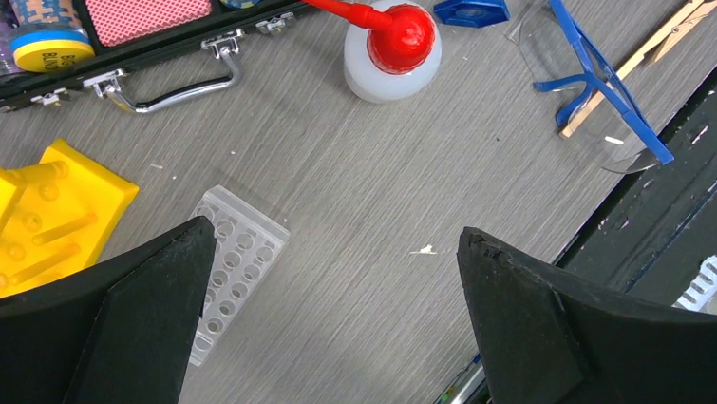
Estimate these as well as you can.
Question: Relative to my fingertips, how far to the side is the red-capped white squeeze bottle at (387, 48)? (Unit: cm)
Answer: 2.5 centimeters to the right.

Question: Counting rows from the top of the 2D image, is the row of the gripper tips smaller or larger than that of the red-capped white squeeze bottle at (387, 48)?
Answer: Larger.

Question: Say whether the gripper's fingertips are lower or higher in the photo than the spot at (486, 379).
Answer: Higher.

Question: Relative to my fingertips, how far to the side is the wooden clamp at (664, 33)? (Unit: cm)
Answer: 26.0 centimeters to the right.

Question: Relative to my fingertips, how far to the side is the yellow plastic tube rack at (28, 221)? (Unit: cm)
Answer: 26.5 centimeters to the left.

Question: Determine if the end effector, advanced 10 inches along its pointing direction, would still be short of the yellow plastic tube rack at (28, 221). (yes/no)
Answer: No.

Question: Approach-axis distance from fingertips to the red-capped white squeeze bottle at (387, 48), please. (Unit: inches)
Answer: 3.8 inches.

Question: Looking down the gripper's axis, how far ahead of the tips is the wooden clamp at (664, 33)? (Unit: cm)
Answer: 21.6 centimeters.

